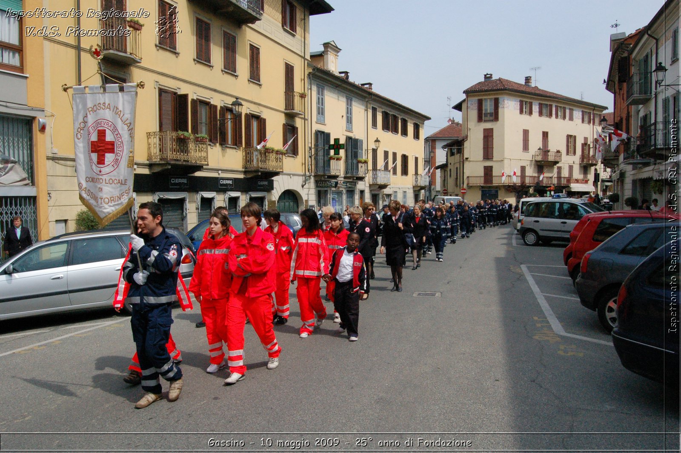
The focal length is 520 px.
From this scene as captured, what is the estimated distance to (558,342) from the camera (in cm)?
666

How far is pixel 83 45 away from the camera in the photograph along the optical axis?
52.5 ft

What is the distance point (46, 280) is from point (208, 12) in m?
16.9

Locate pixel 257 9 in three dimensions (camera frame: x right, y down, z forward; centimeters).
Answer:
(-398, -1044, 2483)

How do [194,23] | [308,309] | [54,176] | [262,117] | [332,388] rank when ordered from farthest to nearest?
[262,117] → [194,23] → [54,176] → [308,309] → [332,388]

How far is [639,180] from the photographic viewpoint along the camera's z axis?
90.7ft

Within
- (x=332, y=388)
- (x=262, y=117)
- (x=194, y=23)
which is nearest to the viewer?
(x=332, y=388)

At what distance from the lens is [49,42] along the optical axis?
14930mm

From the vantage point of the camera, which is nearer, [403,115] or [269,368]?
[269,368]

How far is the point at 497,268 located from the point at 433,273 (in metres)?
2.20

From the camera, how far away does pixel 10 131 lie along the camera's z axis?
551 inches

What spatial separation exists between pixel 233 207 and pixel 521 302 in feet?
56.7

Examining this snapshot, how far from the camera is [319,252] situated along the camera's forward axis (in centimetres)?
734

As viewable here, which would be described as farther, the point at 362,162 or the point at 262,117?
the point at 362,162

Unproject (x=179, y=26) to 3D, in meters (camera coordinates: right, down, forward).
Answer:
(-6.33, -7.86, 20.31)

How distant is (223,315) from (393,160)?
1531 inches

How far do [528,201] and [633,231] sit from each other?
54.6ft

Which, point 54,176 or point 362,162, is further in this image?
point 362,162

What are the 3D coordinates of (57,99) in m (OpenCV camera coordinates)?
(-8.36, -3.74, 15.27)

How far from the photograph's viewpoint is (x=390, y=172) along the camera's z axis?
41844 mm

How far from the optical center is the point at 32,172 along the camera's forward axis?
14.7 metres

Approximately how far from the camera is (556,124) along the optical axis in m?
62.2

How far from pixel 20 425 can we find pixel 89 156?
2777 mm
